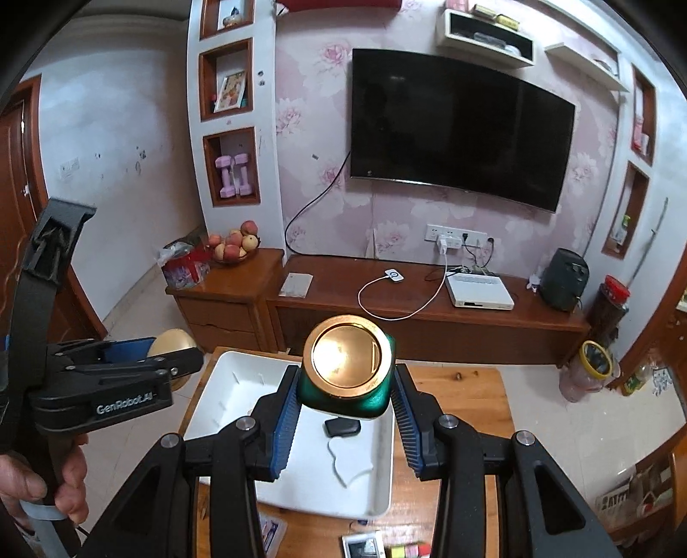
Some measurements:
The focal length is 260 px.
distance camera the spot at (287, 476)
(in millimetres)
~352 millimetres
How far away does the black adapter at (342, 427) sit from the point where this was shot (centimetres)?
~40.4 centimetres
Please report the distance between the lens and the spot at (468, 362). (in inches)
~50.1 inches
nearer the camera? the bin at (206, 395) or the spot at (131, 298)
The bin at (206, 395)
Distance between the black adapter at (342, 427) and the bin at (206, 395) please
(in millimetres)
~234 millimetres
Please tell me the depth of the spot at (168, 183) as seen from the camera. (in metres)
~1.851 metres
